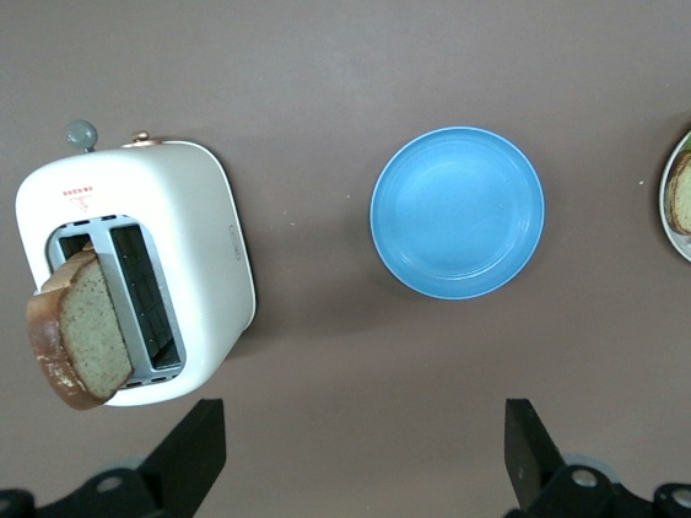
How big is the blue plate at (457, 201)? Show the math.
Physical size ≈ 19.8 cm
Opposite edges: (371, 212), (544, 212)
Size in pixels = 544 − 371 = 173 px
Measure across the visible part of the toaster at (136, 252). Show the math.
Physical size ≈ 21.7 cm
Opposite edges: (108, 150), (176, 396)
Size in pixels = √((176 − 108)² + (396 − 150)²) = 255 px
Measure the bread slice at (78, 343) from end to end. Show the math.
Physical size ≈ 10.4 cm
Opposite edges: (55, 272), (98, 404)
Size in pixels = √((98 − 55)² + (404 − 272)²) = 139 px
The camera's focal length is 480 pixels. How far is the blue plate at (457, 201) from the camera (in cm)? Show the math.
Depth = focal length × physical size / size in pixels = 480 × 19.8 / 173 = 54.9 cm
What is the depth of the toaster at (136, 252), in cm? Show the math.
Depth = focal length × physical size / size in pixels = 480 × 21.7 / 255 = 40.8 cm
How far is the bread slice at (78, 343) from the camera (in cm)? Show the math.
Depth = focal length × physical size / size in pixels = 480 × 10.4 / 139 = 35.9 cm
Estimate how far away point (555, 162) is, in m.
0.556
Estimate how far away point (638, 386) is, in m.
0.623
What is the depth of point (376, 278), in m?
0.572
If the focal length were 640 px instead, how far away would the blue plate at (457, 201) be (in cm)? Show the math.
Depth = focal length × physical size / size in pixels = 640 × 19.8 / 173 = 73.2 cm
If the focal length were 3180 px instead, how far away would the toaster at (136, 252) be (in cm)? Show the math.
Depth = focal length × physical size / size in pixels = 3180 × 21.7 / 255 = 270.6 cm
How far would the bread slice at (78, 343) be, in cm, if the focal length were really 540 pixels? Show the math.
Depth = focal length × physical size / size in pixels = 540 × 10.4 / 139 = 40.4 cm
